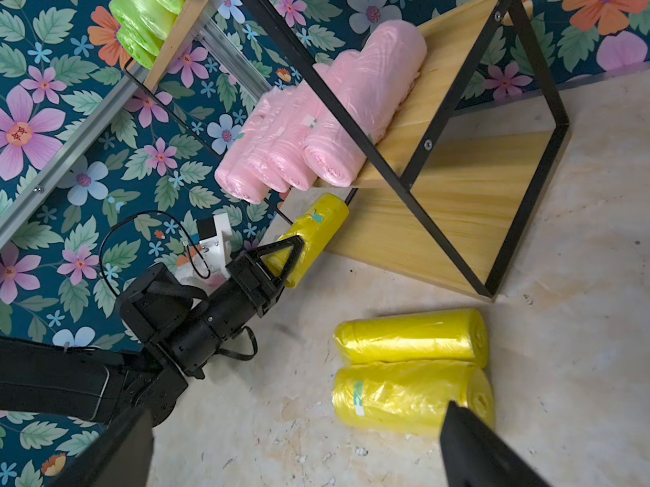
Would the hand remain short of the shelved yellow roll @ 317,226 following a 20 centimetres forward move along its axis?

yes

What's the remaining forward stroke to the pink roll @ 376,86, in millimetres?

235 millimetres

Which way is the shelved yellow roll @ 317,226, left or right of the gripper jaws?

right

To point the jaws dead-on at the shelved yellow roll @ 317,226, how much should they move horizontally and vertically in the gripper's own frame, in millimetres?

right by 37 millimetres; down by 115 millimetres

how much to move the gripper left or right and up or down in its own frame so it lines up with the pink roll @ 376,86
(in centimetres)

right by 6.9 centimetres; up by 5.5 centimetres

